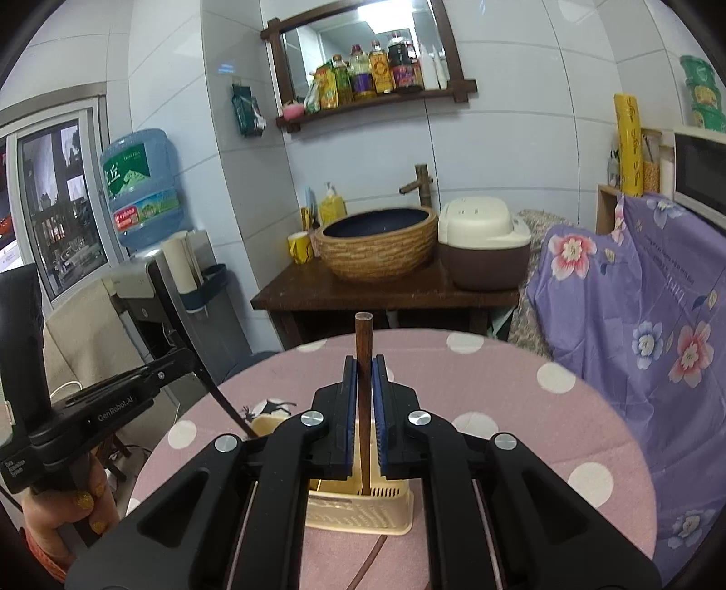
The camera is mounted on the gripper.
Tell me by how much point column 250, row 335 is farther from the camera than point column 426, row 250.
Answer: 28.7 centimetres
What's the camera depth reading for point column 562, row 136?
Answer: 72.7 centimetres
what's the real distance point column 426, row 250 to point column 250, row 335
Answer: 74.9 centimetres
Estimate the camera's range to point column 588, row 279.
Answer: 50.2 centimetres
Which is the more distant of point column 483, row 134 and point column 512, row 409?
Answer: Point column 483, row 134
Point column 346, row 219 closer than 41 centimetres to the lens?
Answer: No
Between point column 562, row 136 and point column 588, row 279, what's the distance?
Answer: 64.0 centimetres
